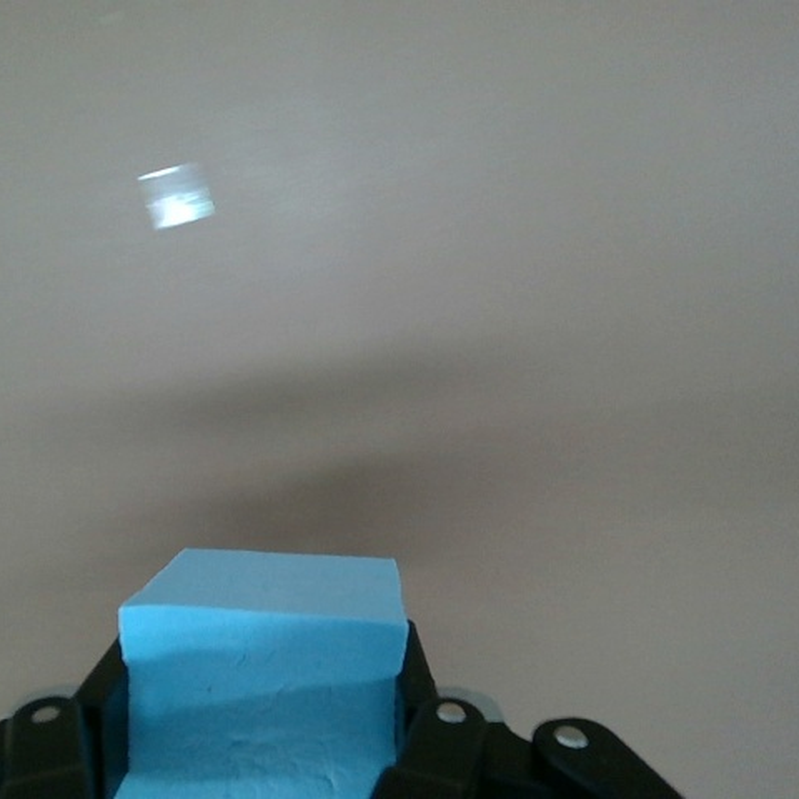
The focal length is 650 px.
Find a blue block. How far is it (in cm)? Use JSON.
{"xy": [265, 656], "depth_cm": 13.2}
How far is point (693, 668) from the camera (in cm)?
41.1
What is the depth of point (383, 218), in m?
0.347
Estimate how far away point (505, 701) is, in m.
0.411
